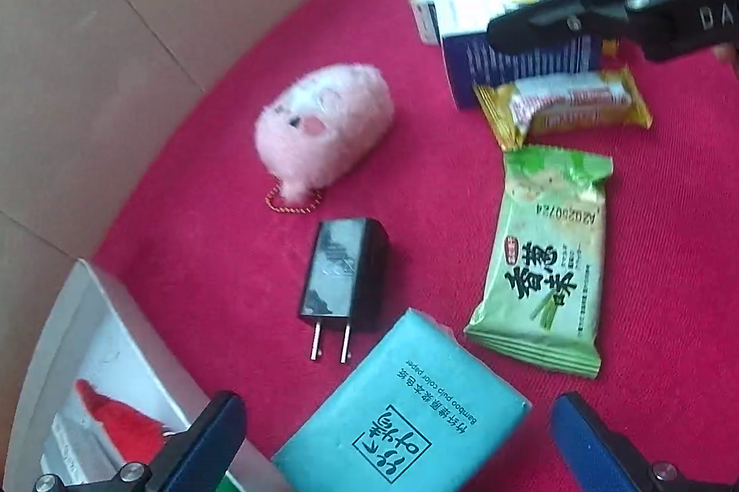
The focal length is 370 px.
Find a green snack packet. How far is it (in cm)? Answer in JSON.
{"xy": [549, 259], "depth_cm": 12.5}
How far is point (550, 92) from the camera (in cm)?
13.9
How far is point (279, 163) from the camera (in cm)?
15.8
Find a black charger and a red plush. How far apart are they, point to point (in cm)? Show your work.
Black charger: pixel (344, 271), depth ≈ 13.6 cm
Red plush: pixel (119, 422), depth ≈ 12.4 cm
Offset across the image ≈ 12.8 cm
Depth offset = 13.6 − 12.4 = 1.2 cm
Total distance = √(offset across the image² + depth offset²) = √(12.8² + 1.2²) = 12.9 cm
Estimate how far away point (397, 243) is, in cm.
15.8
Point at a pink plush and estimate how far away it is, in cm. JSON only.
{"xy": [324, 120], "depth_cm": 14.9}
